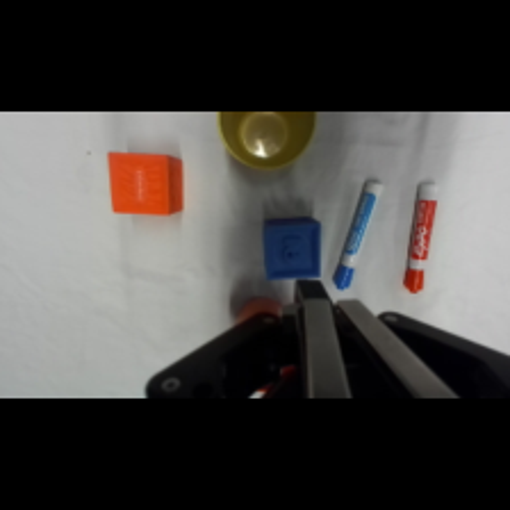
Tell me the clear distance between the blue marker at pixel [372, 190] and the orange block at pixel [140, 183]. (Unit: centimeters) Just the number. 18.9
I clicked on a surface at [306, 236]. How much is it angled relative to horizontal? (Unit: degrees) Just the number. 3
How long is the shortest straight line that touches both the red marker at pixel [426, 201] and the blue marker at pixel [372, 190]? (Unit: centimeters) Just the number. 4.4
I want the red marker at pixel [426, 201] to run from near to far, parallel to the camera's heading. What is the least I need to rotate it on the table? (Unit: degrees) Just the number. 0
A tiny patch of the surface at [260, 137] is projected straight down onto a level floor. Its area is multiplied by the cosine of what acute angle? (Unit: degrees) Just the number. 2
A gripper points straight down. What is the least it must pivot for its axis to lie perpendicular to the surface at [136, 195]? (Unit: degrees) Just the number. 3
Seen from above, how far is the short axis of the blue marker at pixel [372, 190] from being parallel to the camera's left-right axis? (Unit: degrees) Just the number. 13
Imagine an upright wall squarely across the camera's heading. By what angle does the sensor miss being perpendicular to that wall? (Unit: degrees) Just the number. 13
